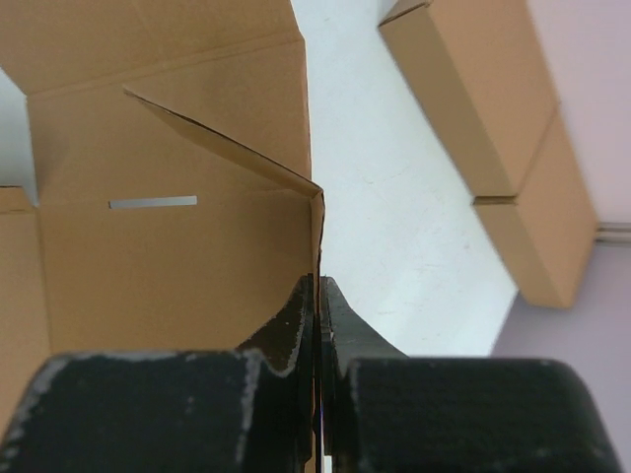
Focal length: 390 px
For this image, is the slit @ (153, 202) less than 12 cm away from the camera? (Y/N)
N
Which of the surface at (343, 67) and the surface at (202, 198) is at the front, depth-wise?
From the camera's viewpoint, the closer of the surface at (343, 67) and the surface at (202, 198) is the surface at (202, 198).
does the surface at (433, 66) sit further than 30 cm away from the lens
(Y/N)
Y
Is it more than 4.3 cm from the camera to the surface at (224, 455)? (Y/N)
N
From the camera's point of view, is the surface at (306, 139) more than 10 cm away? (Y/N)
Y
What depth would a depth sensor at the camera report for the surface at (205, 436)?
The camera sees the surface at (205, 436) at a depth of 3.0 cm.
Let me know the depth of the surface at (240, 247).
Along the camera's viewing axis, the surface at (240, 247) is 18.6 cm out.
